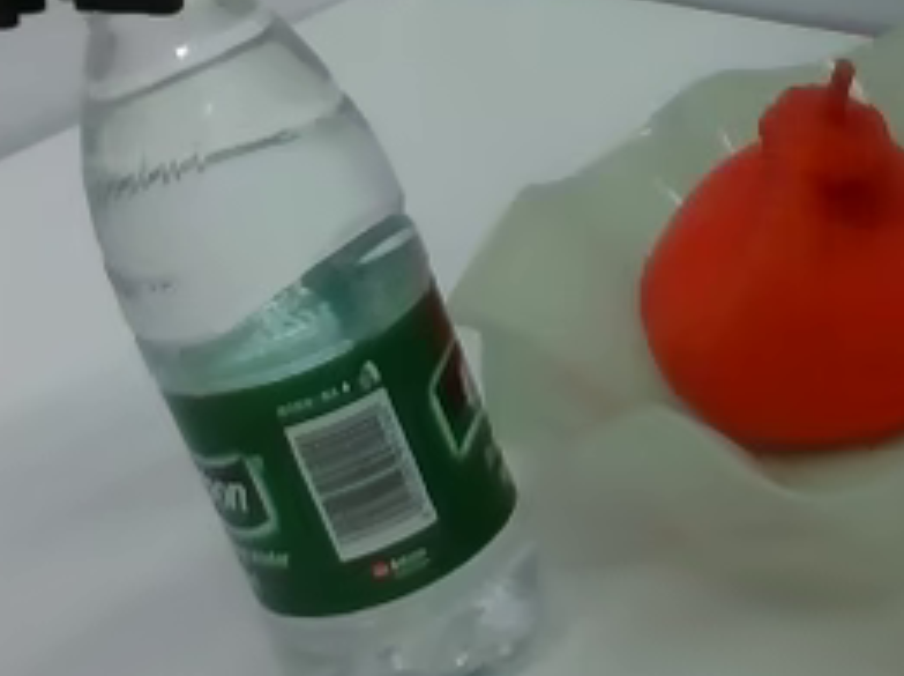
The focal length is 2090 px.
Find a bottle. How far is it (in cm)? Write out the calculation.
Location: (268, 265)
Edge pixels: (138, 342), (414, 229)
Apparent size = sqrt((414 - 138)^2 + (342 - 229)^2) = 298 px
True size: about 5.9 cm
Depth = focal length * true size / apparent size = 2090 * 5.9 / 298 = 41.4 cm
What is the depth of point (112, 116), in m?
0.402
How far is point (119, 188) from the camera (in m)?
0.405
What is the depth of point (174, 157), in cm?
39.9
